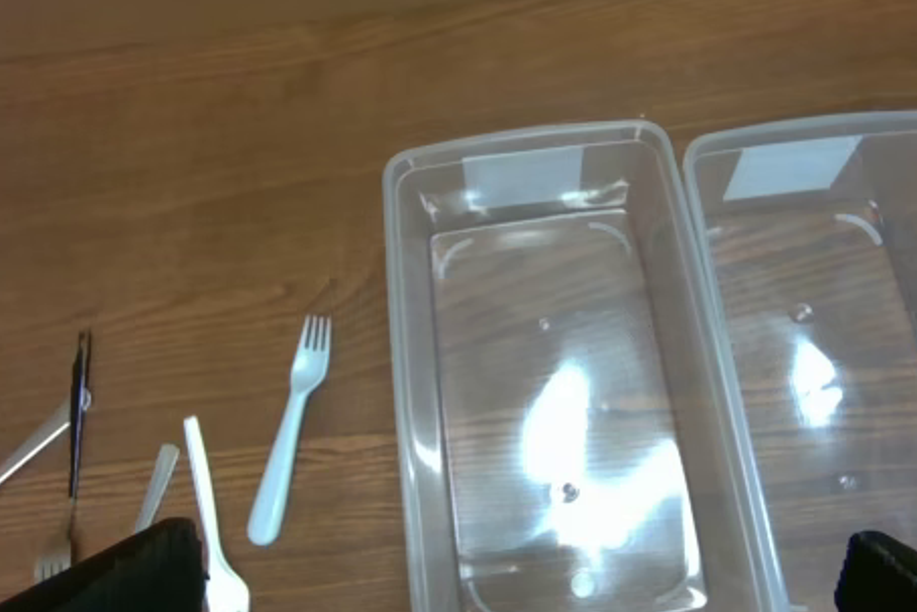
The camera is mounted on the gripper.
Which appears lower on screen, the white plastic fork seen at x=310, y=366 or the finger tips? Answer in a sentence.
The finger tips are lower in the picture.
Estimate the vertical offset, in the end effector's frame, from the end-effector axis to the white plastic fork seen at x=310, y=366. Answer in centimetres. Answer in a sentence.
The gripper's vertical error to the white plastic fork seen at x=310, y=366, expressed in its own frame, is 16.6 centimetres down.
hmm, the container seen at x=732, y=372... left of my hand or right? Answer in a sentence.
The side of the gripper that the container seen at x=732, y=372 is on is the right.
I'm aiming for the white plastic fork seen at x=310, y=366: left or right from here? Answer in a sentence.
Compared with the jaws, the white plastic fork seen at x=310, y=366 is off to the left.
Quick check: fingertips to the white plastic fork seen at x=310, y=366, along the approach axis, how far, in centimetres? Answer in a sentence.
The approach-axis offset between the TCP and the white plastic fork seen at x=310, y=366 is 34.1 centimetres.
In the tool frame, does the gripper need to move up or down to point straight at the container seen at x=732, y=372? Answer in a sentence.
In the gripper's own frame, the vertical direction toward the container seen at x=732, y=372 is down.
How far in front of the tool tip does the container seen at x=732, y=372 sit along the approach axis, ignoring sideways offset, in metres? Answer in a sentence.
Counting only the direction the gripper points, the container seen at x=732, y=372 is ahead of the jaw tips by 0.248 metres.
